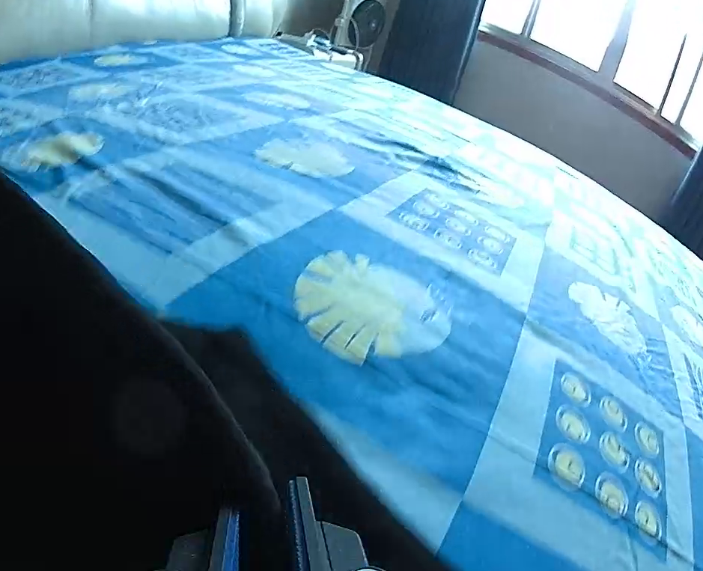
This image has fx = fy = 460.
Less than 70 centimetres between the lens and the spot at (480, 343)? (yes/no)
Yes

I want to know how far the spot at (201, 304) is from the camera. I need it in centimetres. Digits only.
28.9

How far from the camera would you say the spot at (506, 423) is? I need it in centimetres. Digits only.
28.9

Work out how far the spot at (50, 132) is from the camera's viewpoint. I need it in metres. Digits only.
0.486

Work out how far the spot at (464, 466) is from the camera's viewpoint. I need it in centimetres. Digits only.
24.8

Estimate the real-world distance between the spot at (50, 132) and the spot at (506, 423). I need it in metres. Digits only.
0.608

